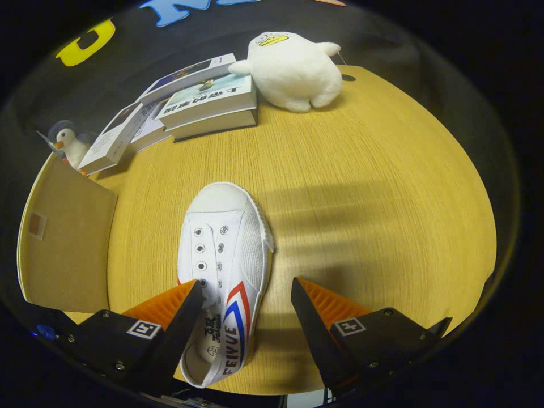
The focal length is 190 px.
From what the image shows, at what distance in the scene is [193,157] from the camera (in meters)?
0.27

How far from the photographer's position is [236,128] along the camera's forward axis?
0.927 ft

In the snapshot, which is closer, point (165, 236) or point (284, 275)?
point (284, 275)

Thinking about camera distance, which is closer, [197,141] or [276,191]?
[276,191]

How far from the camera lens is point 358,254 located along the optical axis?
17.2cm

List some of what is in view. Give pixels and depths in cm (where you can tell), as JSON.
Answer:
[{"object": "white shoe", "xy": [224, 266], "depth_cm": 14.2}, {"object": "table", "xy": [377, 187], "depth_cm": 19.7}, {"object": "plump white duck plush", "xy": [295, 71]}, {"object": "plain tan box", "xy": [63, 250]}, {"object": "small penguin toy", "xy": [71, 144]}]

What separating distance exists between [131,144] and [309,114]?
37.0 centimetres

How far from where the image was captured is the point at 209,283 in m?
0.14

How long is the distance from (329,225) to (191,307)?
0.516 ft

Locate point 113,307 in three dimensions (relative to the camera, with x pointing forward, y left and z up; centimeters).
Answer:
(17.6, 25.9, -20.3)

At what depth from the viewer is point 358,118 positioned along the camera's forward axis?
250mm

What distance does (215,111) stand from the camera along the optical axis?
0.25 metres

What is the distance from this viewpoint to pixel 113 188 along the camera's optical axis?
0.970ft

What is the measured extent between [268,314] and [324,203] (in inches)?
5.84

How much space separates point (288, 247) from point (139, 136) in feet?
1.27

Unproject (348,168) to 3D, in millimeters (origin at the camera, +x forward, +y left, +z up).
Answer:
(215, -96, 50)

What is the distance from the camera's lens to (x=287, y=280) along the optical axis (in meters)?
0.17

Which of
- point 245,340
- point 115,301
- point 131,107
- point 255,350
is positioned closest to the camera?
point 245,340
